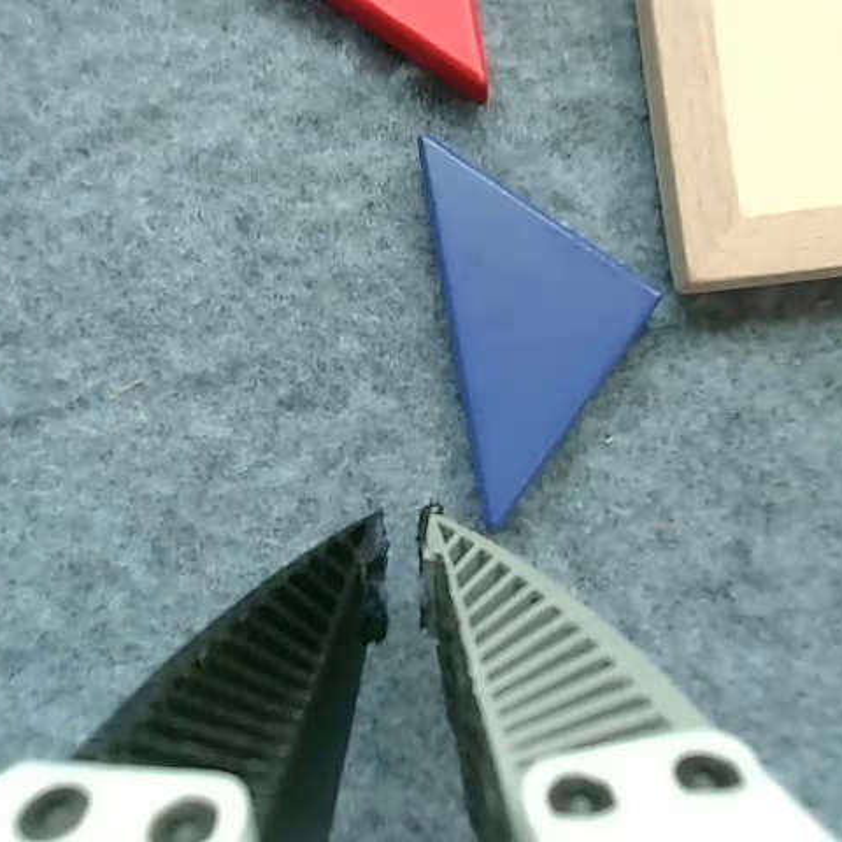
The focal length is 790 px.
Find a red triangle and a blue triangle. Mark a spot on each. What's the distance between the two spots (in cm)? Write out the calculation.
Red triangle: at (435, 34), depth ≈ 12.9 cm
Blue triangle: at (544, 311), depth ≈ 12.6 cm
Offset in the image plane ≈ 4.9 cm
Depth offset = 12.9 − 12.6 = 0.3 cm
Total distance = √(offset in the image plane² + depth offset²) = √(4.9² + 0.3²) = 4.9 cm
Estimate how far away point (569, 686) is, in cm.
8.8
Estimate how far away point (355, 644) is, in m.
0.111
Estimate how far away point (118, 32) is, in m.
0.141
